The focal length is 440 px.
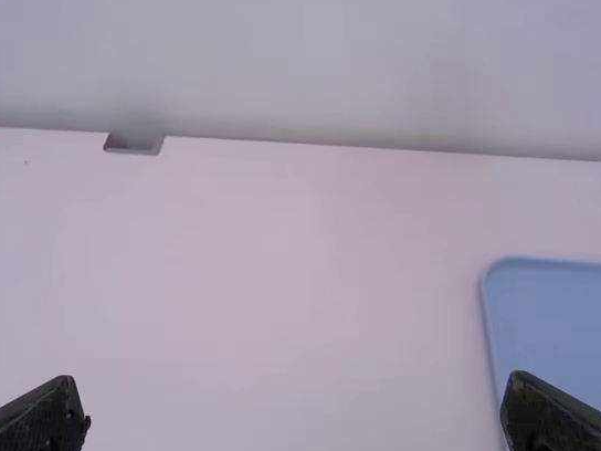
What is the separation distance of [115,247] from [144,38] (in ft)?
0.679

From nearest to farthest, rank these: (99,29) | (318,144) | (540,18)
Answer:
(540,18)
(99,29)
(318,144)

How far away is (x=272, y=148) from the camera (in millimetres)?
483

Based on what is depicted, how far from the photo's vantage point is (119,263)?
1.288 ft

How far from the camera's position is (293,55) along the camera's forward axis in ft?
1.421

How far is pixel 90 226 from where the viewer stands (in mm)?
416

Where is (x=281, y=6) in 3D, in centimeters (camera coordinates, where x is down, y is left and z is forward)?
(-19.8, 1.8, 39.5)

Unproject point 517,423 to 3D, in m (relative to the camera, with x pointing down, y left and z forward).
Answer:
(0.041, -0.045, 0.089)

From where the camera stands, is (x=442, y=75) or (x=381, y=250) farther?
(x=442, y=75)

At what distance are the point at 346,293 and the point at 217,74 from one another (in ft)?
0.859

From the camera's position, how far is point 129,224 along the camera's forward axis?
16.46 inches

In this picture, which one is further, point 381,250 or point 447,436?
point 381,250

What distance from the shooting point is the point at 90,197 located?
438 millimetres

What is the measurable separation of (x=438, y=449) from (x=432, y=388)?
4.4 cm

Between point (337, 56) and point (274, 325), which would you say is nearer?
point (274, 325)

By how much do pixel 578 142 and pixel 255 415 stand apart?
17.90 inches

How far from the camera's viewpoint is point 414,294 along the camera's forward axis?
1.251ft

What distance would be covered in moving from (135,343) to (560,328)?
1.165ft

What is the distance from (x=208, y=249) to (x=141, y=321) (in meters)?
0.087

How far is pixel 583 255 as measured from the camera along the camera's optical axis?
410mm

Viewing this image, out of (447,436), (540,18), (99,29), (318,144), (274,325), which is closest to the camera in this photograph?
(447,436)

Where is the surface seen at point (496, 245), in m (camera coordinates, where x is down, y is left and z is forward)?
(0.020, -0.186, 0.414)

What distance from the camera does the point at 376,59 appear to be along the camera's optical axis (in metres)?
0.430
